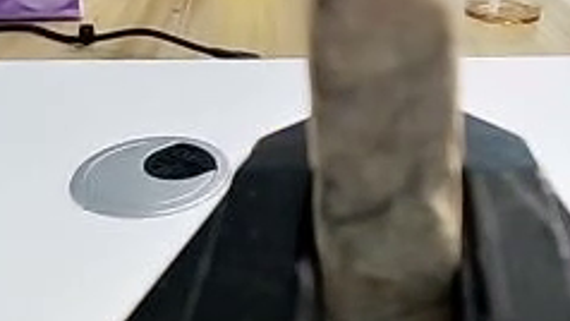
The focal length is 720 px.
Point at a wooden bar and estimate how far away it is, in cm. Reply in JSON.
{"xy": [389, 58], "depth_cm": 5.7}
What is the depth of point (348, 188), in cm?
6.1
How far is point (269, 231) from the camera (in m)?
0.07
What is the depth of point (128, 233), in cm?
21.3
